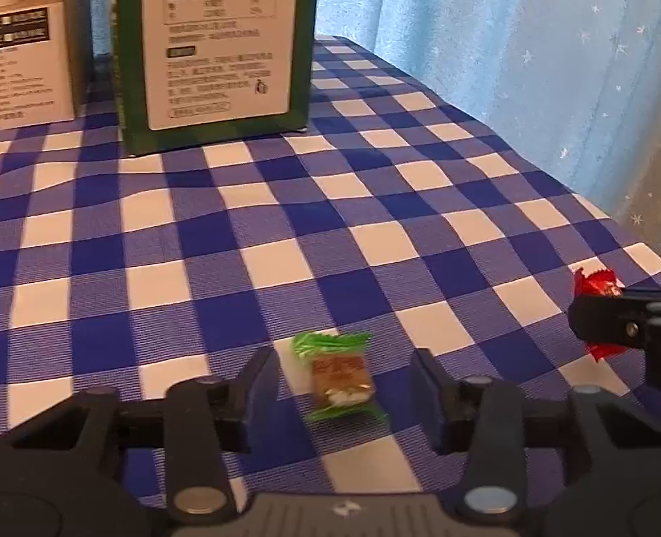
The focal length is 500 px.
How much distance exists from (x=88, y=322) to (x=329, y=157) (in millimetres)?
183

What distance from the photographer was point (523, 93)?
0.673 m

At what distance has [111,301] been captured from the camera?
0.664 feet

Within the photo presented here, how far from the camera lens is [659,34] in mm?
637

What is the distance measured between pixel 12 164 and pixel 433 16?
0.564 meters

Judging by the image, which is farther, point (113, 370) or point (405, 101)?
point (405, 101)

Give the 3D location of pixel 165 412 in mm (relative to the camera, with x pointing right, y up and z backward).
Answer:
(-31, -27, -86)

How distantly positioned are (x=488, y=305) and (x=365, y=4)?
48.1cm

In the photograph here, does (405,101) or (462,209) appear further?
(405,101)

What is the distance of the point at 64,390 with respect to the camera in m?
0.167

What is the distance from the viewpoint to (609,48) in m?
0.602

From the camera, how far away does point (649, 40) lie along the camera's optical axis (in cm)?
63.7

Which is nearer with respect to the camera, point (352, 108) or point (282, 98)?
point (282, 98)

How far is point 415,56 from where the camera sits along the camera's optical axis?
0.657 metres

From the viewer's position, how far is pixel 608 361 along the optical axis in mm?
206

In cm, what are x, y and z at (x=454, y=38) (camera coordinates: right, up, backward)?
(17.1, 31.8, -62.0)

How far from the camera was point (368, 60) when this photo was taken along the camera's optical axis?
0.486m

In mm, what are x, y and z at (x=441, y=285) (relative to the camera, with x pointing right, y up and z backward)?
(53, -8, -234)

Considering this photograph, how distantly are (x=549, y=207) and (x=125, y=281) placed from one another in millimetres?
251

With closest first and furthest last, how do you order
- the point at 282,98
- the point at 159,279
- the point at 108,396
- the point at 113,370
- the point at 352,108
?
the point at 108,396
the point at 113,370
the point at 159,279
the point at 282,98
the point at 352,108

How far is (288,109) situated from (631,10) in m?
0.624

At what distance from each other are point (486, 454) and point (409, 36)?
675 mm

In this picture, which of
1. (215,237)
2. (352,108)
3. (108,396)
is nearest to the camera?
(108,396)
